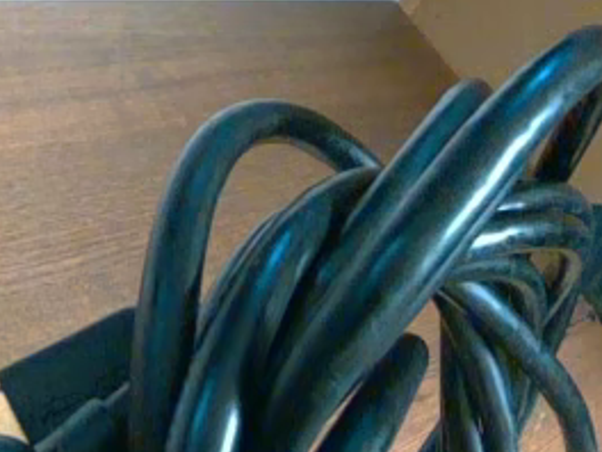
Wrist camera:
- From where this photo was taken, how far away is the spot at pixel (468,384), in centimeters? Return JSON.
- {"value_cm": 12.6}
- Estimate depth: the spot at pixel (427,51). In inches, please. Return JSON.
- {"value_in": 35.6}
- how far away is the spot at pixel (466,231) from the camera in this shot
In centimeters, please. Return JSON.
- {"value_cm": 8.4}
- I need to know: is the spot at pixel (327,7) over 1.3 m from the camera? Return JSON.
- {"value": false}
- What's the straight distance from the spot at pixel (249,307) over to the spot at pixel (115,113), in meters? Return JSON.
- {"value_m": 0.511}
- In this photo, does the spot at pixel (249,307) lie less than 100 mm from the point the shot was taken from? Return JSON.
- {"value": true}
